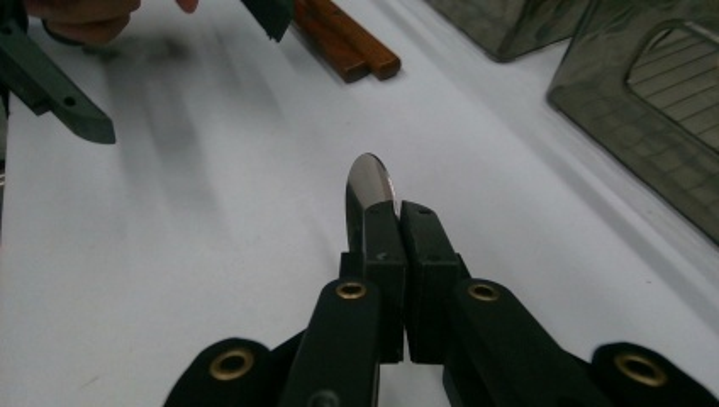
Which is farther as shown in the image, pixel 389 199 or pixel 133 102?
pixel 133 102

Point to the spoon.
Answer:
[370, 180]

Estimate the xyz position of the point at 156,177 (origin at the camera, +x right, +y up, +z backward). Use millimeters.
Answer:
(-98, 13, -177)

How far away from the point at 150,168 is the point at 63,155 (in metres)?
0.05

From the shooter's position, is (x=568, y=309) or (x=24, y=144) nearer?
(x=568, y=309)

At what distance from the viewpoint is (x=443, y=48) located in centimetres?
22.7

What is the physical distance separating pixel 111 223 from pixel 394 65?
0.16 meters

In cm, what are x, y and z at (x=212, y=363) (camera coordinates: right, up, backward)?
(-2.2, -2.4, -5.5)

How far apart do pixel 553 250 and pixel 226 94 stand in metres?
0.18

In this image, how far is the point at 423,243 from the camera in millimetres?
81

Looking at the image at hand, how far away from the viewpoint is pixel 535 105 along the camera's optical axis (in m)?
0.20

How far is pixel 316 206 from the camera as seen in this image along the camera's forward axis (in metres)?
0.17

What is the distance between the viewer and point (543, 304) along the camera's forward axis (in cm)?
13.7

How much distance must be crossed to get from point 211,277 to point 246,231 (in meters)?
0.02

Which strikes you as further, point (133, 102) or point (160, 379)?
point (133, 102)

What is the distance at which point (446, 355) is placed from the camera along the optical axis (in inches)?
2.95

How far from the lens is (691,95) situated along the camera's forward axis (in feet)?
0.64

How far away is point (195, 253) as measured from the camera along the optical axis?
154mm
